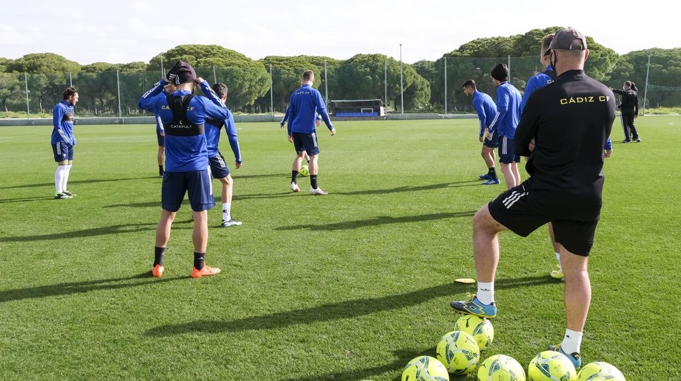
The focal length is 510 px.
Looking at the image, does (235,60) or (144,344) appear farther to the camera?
(235,60)

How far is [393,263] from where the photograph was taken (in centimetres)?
561

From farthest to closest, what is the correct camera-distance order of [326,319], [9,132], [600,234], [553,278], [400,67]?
[400,67]
[9,132]
[600,234]
[553,278]
[326,319]

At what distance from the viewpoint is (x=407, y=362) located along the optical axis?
3.47m

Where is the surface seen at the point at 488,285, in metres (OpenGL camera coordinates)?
(1.12, -0.72, -3.89)

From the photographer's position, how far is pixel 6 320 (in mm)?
4238

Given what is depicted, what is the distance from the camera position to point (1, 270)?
557 centimetres

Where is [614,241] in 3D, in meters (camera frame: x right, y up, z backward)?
(3.30, -0.61, -6.17)

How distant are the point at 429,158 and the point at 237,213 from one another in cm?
834

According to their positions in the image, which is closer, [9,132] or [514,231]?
[514,231]

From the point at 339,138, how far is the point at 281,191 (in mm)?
13427

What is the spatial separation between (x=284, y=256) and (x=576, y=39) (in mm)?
3850

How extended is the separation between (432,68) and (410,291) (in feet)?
136

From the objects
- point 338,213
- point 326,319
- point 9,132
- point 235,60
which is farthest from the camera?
point 235,60

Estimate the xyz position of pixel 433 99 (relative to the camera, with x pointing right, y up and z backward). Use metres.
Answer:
(7.96, 7.82, -43.88)

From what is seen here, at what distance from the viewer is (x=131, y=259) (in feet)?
19.6

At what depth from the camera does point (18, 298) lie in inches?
186

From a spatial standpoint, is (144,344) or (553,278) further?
(553,278)

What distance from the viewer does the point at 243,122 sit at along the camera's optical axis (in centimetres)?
4384

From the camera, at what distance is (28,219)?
26.8ft

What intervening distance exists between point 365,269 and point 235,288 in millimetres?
1366

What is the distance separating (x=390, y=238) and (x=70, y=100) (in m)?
7.29

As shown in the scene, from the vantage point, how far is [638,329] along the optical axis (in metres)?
3.83
